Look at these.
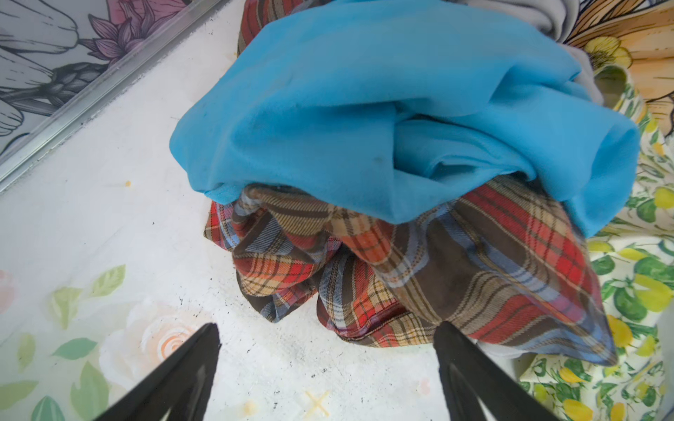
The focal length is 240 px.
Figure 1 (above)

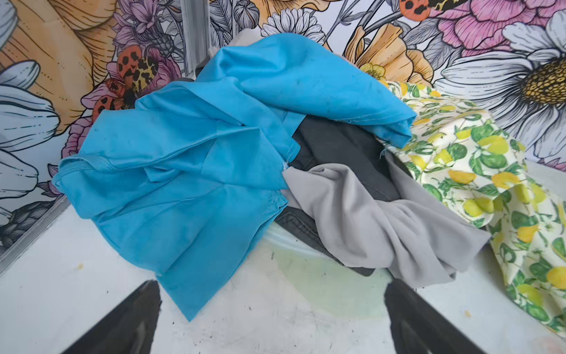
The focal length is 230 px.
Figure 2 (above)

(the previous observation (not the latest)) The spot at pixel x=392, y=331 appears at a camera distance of 198 mm.
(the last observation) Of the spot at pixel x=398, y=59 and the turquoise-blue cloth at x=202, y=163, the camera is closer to the turquoise-blue cloth at x=202, y=163.
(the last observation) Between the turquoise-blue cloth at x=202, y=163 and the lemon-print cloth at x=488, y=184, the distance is 299 mm.
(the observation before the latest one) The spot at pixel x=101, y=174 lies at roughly 201 mm from the camera.
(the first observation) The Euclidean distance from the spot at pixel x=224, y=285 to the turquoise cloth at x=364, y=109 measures 199 mm.
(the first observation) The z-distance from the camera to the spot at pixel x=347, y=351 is 239 mm.
